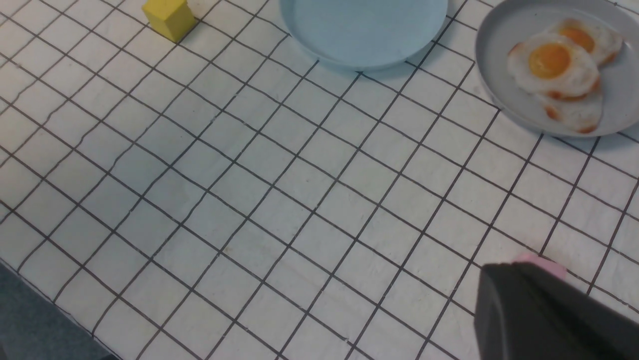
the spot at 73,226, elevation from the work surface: 0 mm.
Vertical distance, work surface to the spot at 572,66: 24 mm.
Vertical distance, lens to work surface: 407 mm.
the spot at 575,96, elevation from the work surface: 16 mm.
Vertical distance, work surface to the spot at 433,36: 16 mm.
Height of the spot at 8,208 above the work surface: 0 mm.
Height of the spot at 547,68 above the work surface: 18 mm.
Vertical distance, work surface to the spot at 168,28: 22 mm.
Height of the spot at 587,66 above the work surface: 27 mm.
